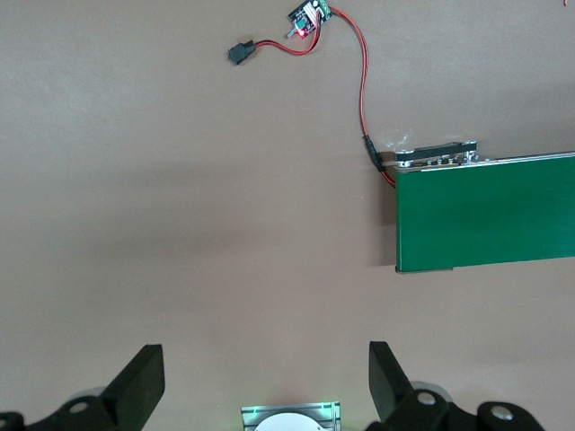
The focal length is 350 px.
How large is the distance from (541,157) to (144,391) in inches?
21.06

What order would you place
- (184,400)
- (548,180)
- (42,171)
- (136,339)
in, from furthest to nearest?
1. (184,400)
2. (136,339)
3. (42,171)
4. (548,180)

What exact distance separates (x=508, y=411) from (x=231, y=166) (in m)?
0.48

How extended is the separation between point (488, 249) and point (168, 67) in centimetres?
52.4

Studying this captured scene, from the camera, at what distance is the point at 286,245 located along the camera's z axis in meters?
0.57

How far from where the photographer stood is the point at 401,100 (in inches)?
19.72

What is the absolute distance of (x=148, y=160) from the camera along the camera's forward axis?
529mm

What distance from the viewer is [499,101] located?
50.1 cm

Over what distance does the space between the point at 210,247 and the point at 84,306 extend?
10.26 inches

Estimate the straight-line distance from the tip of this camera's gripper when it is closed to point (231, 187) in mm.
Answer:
403

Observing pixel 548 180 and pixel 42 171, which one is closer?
pixel 548 180

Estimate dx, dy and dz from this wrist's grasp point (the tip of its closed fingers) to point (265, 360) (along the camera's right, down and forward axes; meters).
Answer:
(-0.036, 0.202, 0.485)

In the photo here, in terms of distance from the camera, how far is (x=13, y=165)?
53.1 centimetres

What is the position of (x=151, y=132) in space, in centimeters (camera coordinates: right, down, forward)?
(-20.7, -13.0, 51.6)

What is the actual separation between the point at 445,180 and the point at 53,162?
57.8cm

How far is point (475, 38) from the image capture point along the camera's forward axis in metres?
0.47

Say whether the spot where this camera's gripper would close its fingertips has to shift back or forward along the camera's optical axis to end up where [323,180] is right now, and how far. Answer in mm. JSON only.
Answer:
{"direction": "forward", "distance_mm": 375}

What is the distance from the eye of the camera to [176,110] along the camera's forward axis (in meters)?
0.51

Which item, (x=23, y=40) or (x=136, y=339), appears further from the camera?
(x=136, y=339)

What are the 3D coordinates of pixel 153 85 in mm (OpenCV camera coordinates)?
(-196, -191, 495)

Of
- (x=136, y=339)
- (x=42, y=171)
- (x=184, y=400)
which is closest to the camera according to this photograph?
(x=42, y=171)

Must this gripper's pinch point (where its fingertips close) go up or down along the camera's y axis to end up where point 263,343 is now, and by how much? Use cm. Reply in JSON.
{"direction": "down", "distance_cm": 16.5}

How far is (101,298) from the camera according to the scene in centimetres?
60.7

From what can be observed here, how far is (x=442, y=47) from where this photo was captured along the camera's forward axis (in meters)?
0.48

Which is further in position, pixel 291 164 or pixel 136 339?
pixel 136 339

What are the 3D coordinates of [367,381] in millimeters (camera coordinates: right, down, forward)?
(149, 311, 665)

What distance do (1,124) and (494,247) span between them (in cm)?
74.4
